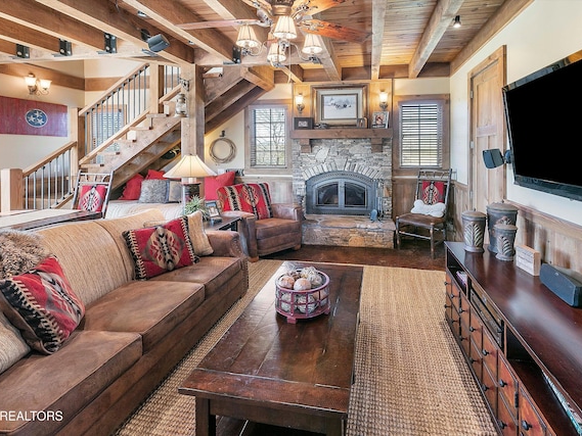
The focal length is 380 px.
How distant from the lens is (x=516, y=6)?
3069 millimetres

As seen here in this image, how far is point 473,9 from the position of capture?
3563 millimetres

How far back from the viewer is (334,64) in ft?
16.4

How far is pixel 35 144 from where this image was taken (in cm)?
657

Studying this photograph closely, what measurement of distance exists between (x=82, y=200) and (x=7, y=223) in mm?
1824

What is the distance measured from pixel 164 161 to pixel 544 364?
660 cm

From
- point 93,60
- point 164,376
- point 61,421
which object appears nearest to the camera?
point 61,421

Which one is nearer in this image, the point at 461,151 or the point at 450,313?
the point at 450,313

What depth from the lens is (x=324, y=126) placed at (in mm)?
6186

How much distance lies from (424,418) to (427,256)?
3.36 meters

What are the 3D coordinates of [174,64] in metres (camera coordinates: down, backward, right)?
(-2.01, -4.98, -1.52)

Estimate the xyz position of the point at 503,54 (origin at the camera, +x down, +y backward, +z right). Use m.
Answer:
(-1.45, -3.32, 1.88)

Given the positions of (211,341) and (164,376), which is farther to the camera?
(211,341)

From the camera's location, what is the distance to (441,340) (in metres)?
2.67

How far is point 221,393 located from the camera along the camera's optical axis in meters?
1.43

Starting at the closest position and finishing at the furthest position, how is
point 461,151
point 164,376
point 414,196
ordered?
1. point 164,376
2. point 461,151
3. point 414,196

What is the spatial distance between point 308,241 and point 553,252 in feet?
12.1

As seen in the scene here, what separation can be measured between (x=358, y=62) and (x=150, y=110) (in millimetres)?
3250

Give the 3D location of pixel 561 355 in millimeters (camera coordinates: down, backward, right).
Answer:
(488, -1322, 955)

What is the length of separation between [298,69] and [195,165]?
293 cm

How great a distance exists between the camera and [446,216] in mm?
5701

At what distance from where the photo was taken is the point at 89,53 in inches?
173

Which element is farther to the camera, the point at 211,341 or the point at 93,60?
the point at 93,60
